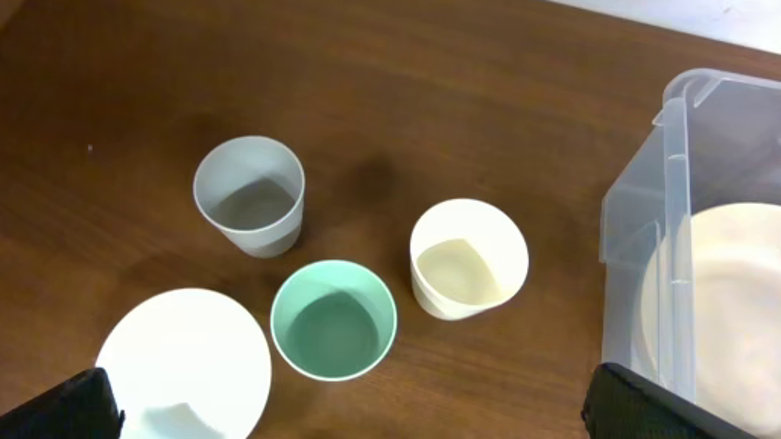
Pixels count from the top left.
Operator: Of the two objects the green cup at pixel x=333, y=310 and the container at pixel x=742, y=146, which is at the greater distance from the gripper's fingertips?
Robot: container
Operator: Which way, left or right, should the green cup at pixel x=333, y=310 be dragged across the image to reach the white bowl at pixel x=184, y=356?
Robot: left
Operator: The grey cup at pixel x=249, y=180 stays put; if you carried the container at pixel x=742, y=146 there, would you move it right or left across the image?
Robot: left
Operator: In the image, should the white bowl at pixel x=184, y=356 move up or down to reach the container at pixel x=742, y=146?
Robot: up
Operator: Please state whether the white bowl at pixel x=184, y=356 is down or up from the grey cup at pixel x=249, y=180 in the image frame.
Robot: down
